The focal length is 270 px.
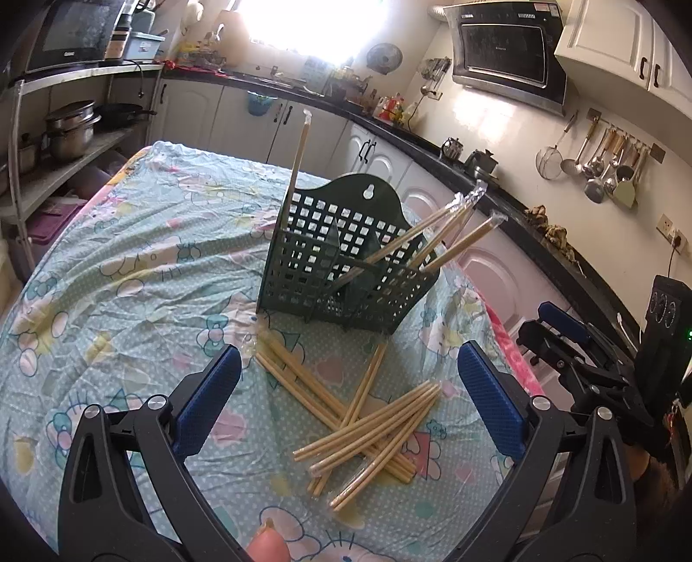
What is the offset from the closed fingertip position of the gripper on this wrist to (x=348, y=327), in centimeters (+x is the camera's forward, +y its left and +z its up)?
(18.4, -0.4, -2.7)

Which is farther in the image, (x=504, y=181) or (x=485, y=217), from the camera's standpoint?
(x=504, y=181)

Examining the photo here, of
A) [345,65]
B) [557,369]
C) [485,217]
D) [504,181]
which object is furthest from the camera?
[345,65]

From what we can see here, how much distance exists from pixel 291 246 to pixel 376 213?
0.375ft

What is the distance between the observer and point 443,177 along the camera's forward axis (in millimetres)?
780

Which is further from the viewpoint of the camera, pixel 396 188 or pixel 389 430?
pixel 396 188

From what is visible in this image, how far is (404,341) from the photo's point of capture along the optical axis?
1.113 ft

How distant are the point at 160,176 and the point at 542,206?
1.209m

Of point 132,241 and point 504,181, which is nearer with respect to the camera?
point 132,241

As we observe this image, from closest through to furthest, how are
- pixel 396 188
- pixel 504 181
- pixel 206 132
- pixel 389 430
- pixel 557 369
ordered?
1. pixel 557 369
2. pixel 389 430
3. pixel 396 188
4. pixel 504 181
5. pixel 206 132

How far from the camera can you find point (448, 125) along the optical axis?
147.2cm

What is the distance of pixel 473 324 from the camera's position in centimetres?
43.9

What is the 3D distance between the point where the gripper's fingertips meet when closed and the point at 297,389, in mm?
126

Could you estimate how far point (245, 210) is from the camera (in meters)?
0.418

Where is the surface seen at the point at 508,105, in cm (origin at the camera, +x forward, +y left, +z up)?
(104.0, -90.2, 94.2)

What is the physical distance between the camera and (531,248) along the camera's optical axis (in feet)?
1.637

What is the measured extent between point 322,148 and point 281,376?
1.648m

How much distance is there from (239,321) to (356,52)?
2255 mm

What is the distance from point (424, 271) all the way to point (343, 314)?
10.3cm

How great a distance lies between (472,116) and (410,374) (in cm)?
162.9

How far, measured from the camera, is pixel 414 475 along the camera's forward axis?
19.5cm

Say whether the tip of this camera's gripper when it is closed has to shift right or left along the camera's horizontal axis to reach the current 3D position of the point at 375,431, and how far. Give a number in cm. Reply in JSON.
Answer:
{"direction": "right", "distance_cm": 2.7}

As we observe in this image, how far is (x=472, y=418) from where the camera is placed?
272 mm

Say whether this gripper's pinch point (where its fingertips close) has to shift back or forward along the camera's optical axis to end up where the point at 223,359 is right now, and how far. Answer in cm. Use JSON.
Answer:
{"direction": "back", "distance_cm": 3.8}

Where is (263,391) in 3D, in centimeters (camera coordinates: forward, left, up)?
(20.4, 7.0, -9.9)

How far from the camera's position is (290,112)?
136.6 centimetres

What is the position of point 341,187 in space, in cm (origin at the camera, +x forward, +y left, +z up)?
(27.9, 0.5, 9.6)
